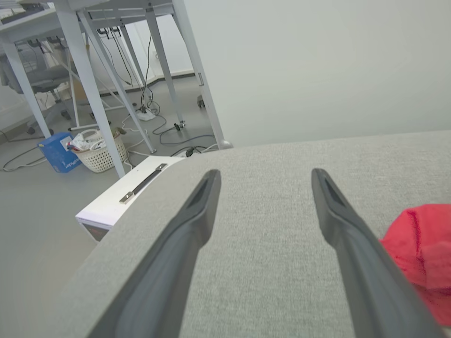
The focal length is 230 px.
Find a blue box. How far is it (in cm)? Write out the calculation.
Position in the image: (63, 160)
Endpoints: (52, 136), (70, 170)
Span in the image = sqrt((70 - 52)**2 + (170 - 136)**2) = 38 px
True span ~ 20.8 cm
Distance from the camera = focal length * true span / span in the image = 230 * 20.8 / 38 = 125.9 cm
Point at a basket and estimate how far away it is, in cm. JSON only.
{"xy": [97, 160], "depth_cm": 116.7}
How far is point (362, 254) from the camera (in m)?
0.064
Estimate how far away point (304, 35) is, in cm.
50.2
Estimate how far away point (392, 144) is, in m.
0.340
